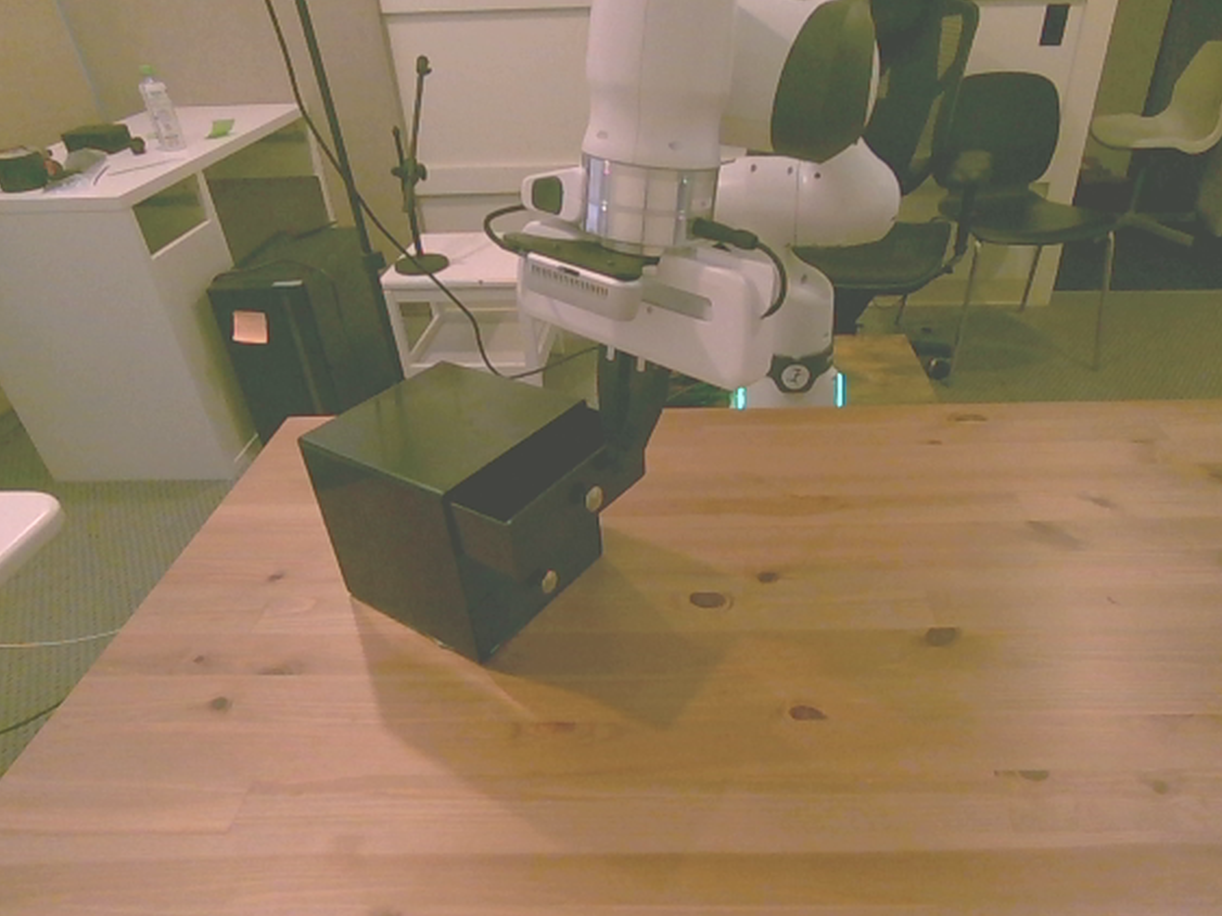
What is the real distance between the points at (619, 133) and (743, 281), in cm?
11.1
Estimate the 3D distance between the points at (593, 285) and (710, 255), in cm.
9.1
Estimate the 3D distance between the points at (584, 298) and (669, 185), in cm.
11.1
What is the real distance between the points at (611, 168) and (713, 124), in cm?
6.6
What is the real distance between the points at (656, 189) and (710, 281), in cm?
6.2
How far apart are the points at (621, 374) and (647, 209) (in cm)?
12.5
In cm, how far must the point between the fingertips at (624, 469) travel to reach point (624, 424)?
4.4
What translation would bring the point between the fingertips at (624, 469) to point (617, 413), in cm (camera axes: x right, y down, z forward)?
-0.3, -4.0, -2.9
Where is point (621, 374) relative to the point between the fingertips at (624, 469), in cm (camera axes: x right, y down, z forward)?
0.1, -6.6, -4.3
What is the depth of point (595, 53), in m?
0.484
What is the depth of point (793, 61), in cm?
52.7
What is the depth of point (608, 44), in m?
0.474
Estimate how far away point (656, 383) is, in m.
0.586
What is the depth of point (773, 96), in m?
0.537
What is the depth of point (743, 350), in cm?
51.5
